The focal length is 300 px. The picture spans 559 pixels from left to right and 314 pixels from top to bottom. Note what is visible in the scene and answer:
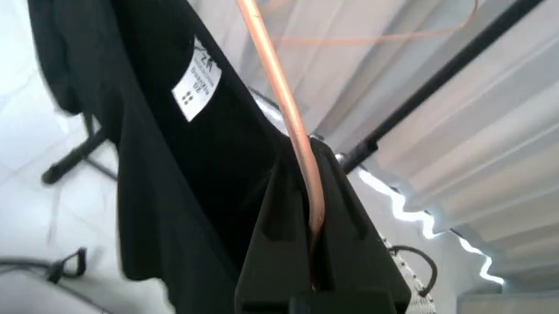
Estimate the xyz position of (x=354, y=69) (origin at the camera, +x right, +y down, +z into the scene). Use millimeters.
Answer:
(289, -340, 1159)

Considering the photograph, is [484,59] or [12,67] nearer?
[484,59]

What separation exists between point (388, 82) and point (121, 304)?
3.848 feet

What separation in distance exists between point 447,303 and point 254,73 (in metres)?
1.38

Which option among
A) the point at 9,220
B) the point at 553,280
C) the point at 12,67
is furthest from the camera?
the point at 553,280

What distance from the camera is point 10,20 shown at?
47.14 inches

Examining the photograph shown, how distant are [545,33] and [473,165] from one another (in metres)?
0.52

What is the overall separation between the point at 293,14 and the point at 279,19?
0.06m

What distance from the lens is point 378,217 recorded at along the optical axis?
1445 mm

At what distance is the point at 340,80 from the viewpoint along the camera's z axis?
1.25 m

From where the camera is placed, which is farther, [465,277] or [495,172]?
[465,277]

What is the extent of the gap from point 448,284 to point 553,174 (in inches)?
26.27

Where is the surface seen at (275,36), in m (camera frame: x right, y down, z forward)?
(-0.016, -0.511, 1.261)

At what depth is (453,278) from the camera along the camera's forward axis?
1432mm

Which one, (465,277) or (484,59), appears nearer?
(484,59)

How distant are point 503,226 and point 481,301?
34.5 cm

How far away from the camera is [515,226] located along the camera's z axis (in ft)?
4.26

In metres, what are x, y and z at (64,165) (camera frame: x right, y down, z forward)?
(-0.727, 0.028, 0.994)

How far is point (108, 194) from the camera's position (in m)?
1.03

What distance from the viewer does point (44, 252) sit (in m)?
0.88

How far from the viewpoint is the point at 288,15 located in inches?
46.78

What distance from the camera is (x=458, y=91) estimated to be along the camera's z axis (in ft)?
3.42

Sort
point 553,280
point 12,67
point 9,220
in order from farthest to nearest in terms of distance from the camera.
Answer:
1. point 553,280
2. point 12,67
3. point 9,220
